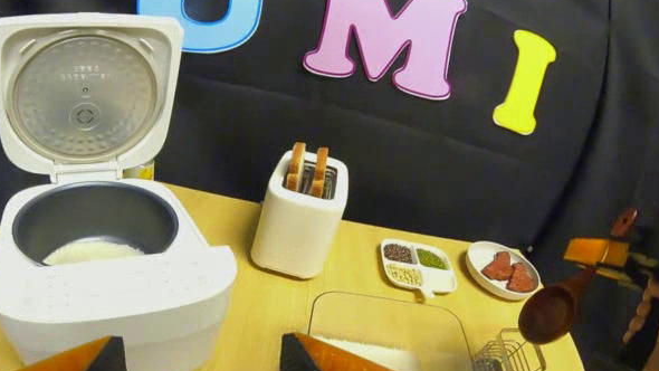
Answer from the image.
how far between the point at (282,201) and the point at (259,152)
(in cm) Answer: 30.4 cm
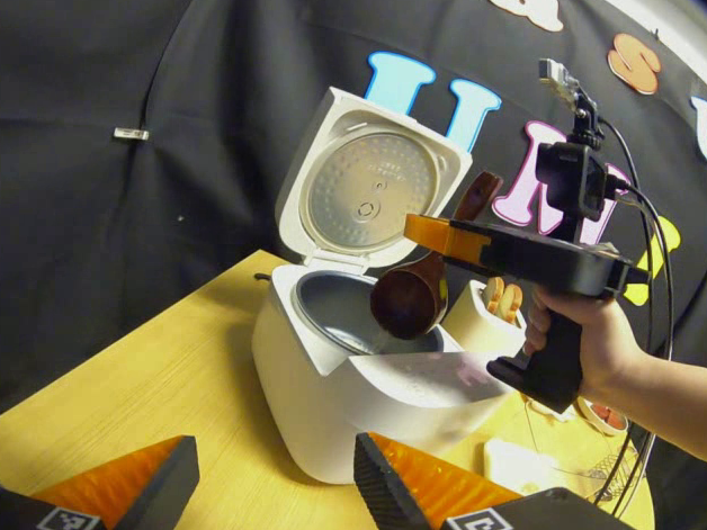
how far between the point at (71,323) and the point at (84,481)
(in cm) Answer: 91.4 cm
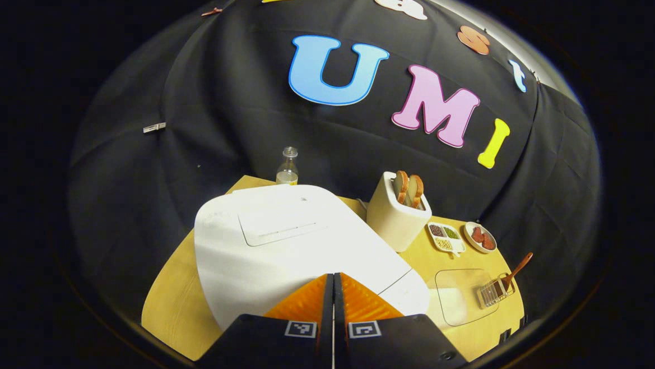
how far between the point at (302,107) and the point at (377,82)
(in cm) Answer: 26.7 cm
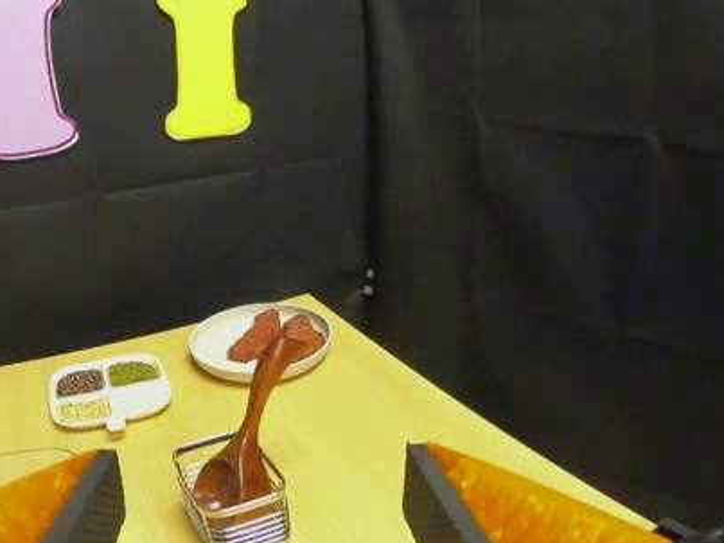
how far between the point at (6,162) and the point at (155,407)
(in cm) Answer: 47.4 cm
